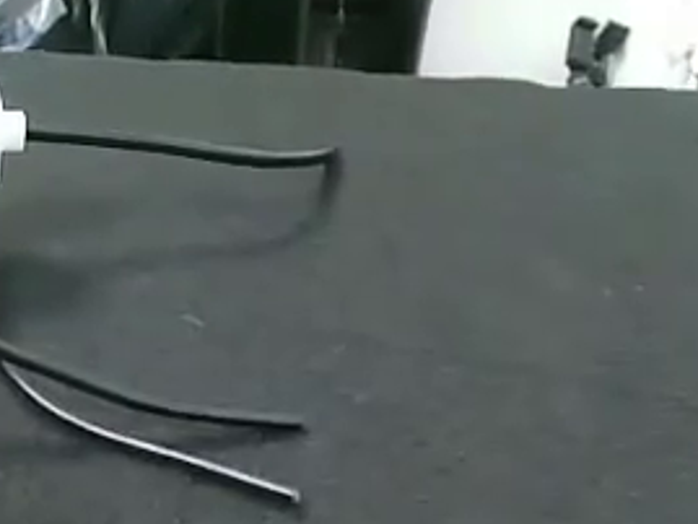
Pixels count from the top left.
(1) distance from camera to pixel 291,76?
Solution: ~0.420 meters
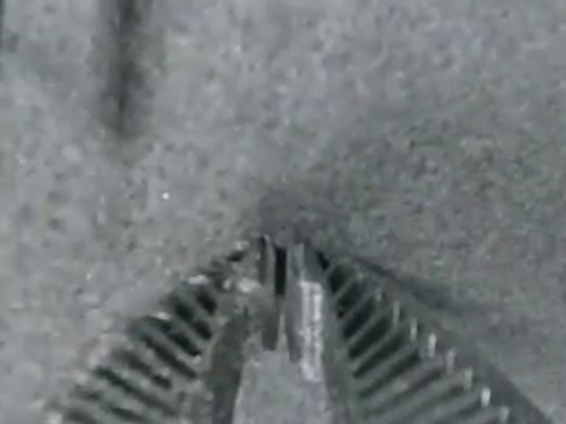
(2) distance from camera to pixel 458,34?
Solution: ~0.104 meters
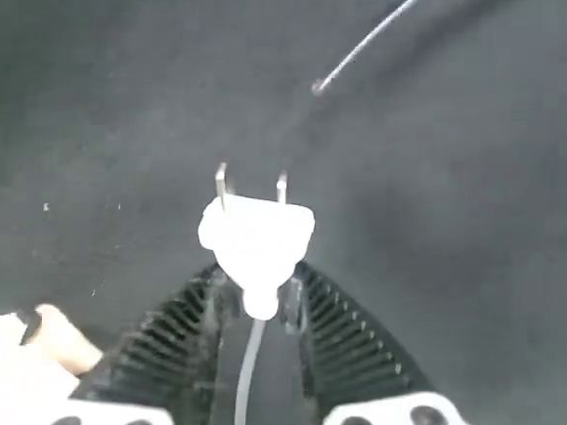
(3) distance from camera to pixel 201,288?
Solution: ~0.114 meters
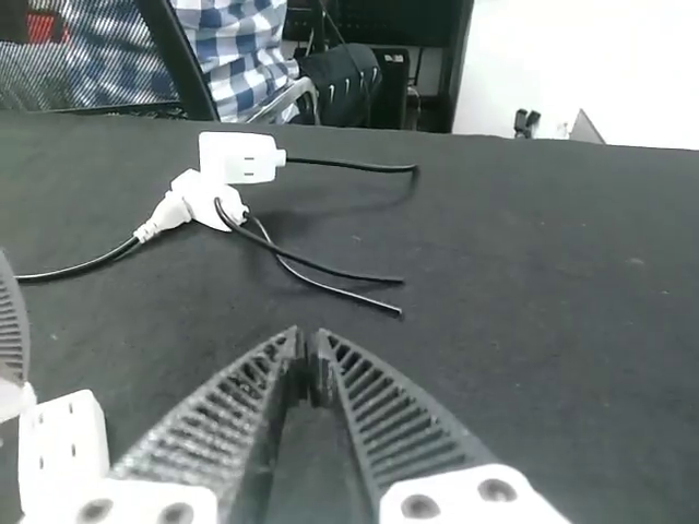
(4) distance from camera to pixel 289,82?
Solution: ~0.807 meters
